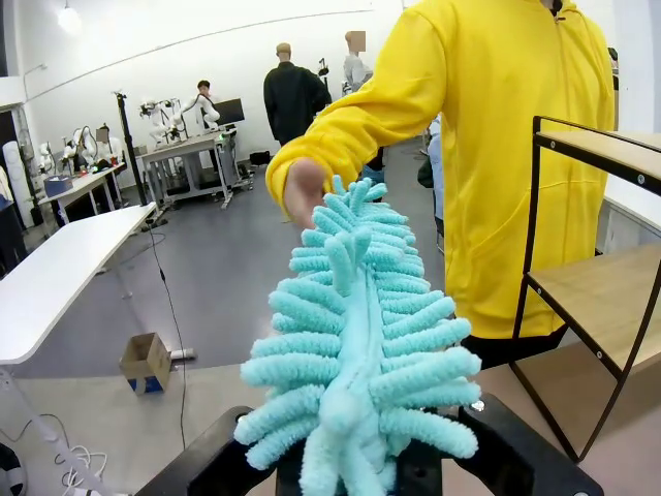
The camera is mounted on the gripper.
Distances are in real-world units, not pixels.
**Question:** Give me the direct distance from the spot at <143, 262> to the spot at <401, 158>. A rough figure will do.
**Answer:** roughly 3.8 m

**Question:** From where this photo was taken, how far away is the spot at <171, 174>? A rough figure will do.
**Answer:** It's 5.3 m away.

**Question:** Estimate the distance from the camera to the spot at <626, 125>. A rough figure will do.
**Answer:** About 1.5 m.

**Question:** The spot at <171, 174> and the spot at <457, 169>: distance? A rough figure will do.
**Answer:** Straight line: 5.6 m.

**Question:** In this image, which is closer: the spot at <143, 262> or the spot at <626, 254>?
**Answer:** The spot at <626, 254> is nearer.

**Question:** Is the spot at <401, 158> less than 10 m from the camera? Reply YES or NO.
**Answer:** YES

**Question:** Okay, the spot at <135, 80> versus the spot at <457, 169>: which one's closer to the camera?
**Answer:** Closer: the spot at <457, 169>

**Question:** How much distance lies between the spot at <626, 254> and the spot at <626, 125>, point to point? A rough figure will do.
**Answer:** The distance is about 1.7 m.

